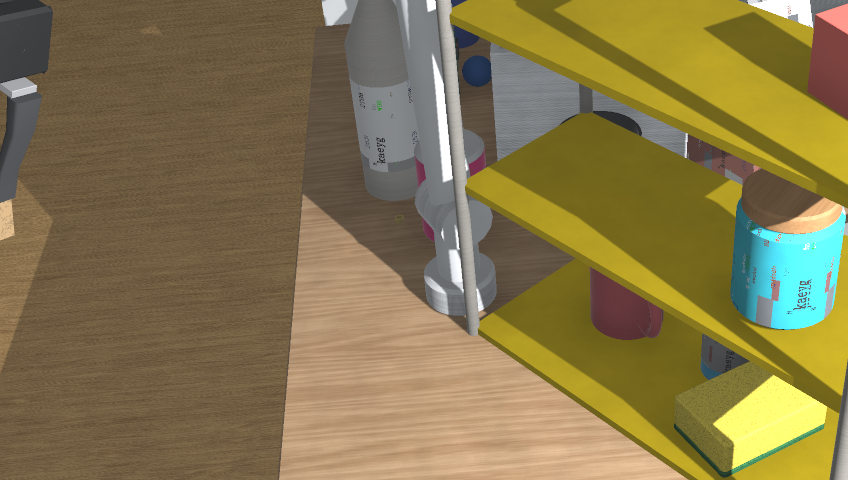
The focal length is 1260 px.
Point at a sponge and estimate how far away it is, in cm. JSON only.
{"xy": [745, 417], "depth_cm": 106.0}
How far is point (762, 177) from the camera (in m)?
0.924
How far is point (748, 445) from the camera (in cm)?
105.1
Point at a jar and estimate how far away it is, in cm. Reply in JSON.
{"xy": [785, 253], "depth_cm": 89.8}
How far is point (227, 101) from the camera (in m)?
3.212
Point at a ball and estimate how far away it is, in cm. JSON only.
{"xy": [477, 71], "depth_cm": 159.1}
